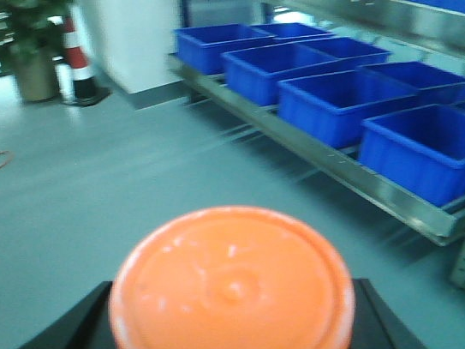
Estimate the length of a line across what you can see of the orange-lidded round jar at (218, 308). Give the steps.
Physical span ≈ 5.2 cm
Edge pixels: (109, 308), (354, 308)
Span in the image = 354 − 109 = 245 px
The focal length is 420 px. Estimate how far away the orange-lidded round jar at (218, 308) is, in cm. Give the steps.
Depth = focal length × physical span ÷ span in the image = 420 × 5.2 ÷ 245 = 8.9 cm
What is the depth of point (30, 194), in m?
1.910
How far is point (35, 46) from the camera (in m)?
2.407
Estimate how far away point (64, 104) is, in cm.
259.0
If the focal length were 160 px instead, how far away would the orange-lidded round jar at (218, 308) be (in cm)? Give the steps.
Depth = focal length × physical span ÷ span in the image = 160 × 5.2 ÷ 245 = 3.4 cm
